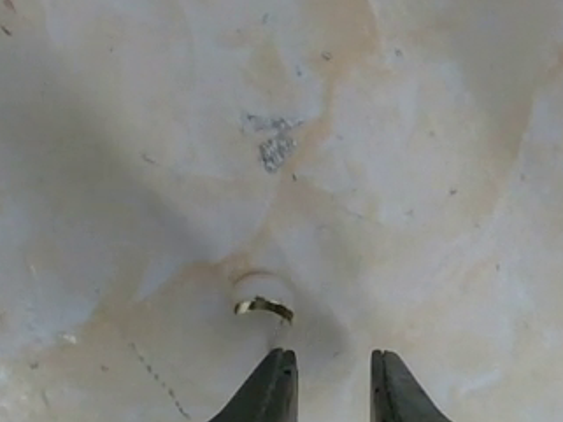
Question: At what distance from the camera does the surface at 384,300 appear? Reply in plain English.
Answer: The camera is 15.9 cm from the surface at 384,300.

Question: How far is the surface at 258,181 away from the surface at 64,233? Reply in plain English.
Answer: It comes to 3.9 cm.

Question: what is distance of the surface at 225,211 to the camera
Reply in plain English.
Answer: Estimated at 15.1 cm.

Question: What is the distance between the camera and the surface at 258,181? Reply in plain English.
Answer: The surface at 258,181 sits about 15.0 cm away.

